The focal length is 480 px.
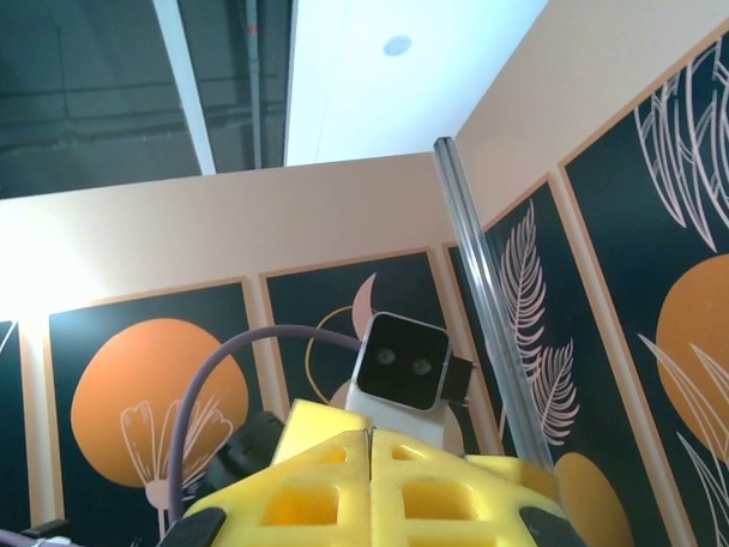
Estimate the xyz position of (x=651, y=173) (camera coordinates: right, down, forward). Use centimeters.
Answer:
(32.1, -11.2, 53.0)

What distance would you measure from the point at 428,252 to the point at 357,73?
5.451 feet

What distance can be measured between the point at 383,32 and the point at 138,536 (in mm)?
2031

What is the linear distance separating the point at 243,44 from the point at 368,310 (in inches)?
81.45

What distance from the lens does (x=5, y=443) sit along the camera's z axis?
686mm

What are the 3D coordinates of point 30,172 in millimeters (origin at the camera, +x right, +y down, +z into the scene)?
(-2008, -609, 2815)

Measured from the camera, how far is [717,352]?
488 millimetres

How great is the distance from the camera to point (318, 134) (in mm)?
2691

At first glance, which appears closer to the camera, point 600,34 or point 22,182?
point 600,34

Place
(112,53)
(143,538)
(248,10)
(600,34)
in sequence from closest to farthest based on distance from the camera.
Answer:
(600,34)
(143,538)
(248,10)
(112,53)

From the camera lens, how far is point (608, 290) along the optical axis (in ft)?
2.033

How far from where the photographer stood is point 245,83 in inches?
102.99

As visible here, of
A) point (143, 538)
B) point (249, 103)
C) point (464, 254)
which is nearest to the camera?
point (143, 538)

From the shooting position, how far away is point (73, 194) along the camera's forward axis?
2.611ft

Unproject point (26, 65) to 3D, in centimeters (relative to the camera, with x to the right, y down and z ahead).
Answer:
(-168.8, -104.0, 235.0)

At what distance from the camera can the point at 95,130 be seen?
8.838 ft

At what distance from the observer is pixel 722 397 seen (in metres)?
0.489

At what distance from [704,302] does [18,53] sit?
294.5cm

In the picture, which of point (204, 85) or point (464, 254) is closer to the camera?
point (464, 254)

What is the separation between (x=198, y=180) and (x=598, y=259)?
0.662 metres

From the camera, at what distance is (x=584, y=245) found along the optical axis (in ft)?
2.133

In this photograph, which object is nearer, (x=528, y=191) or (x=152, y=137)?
(x=528, y=191)

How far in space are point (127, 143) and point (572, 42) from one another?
2812 millimetres
